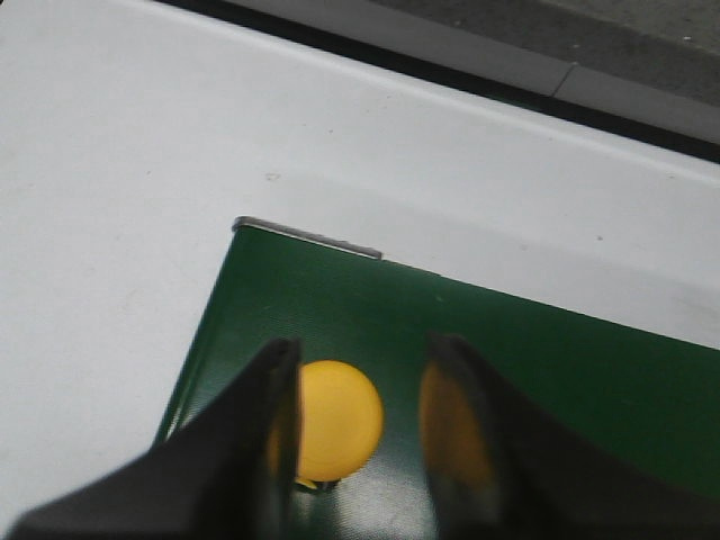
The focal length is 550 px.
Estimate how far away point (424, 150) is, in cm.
39.4
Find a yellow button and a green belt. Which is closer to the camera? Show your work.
Yellow button: pixel (335, 420), depth ≈ 18.8 cm
Green belt: pixel (540, 360), depth ≈ 27.1 cm
Depths: 18.8 < 27.1
Closer: yellow button
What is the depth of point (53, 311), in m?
0.320
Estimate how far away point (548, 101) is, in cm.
42.3
